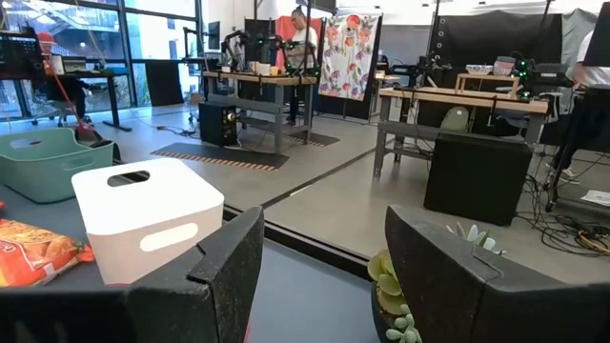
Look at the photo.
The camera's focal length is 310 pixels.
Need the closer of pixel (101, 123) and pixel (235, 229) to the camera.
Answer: Pixel (235, 229).
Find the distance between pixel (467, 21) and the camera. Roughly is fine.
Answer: About 2.6 meters.
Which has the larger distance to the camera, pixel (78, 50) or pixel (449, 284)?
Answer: Pixel (78, 50).
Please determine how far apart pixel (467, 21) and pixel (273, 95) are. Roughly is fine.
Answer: About 2.0 meters.
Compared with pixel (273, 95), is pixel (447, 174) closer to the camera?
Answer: Yes.
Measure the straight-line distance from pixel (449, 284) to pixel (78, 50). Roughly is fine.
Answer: About 4.8 meters.
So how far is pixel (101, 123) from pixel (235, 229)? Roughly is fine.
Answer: About 4.5 meters.
